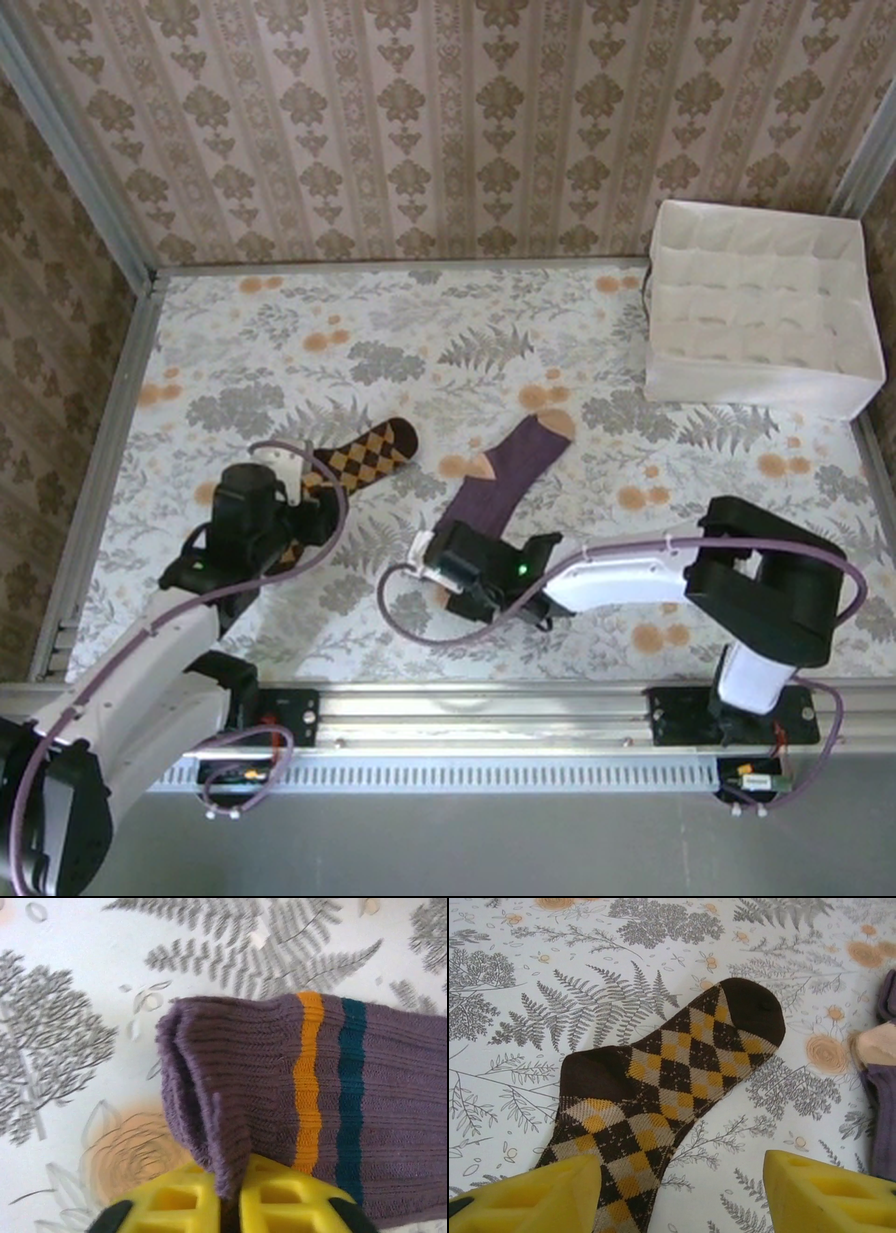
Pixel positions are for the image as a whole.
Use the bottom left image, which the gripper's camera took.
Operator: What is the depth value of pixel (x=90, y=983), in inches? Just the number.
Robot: 3.6
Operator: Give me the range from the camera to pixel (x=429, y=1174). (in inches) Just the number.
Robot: 4.4
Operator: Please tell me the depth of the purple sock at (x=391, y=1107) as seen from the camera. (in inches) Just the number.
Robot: 4.2
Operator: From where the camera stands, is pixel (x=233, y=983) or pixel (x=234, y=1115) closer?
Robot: pixel (x=234, y=1115)
